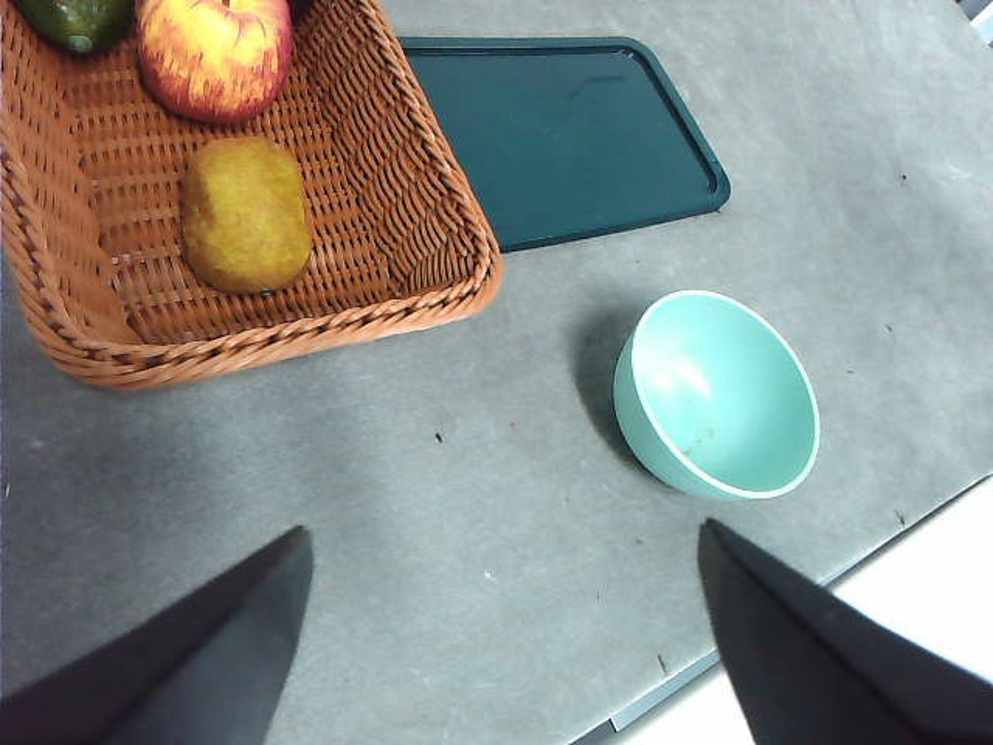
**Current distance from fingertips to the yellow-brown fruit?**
approx. 9.2 in

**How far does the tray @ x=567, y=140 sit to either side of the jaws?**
right 1.6 in

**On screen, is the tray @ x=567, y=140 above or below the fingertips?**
above

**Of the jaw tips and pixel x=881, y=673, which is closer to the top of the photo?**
the jaw tips

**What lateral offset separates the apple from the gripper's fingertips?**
left 5.3 in

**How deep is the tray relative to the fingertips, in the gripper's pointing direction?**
approx. 16.2 in

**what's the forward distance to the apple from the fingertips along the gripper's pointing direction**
approx. 9.6 in

